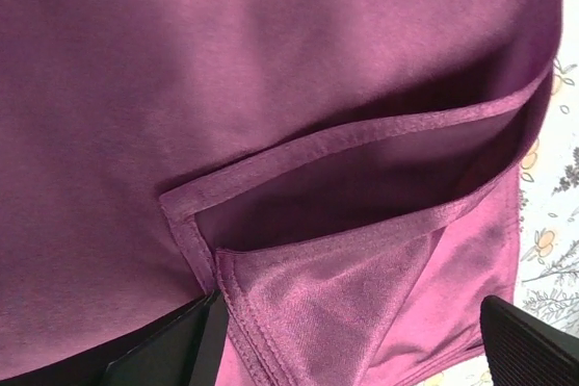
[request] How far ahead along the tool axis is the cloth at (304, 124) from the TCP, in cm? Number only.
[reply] 3.1
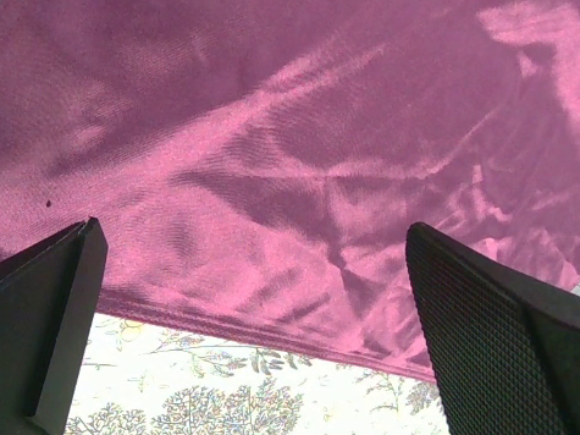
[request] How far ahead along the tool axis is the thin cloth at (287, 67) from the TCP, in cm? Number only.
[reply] 7.3
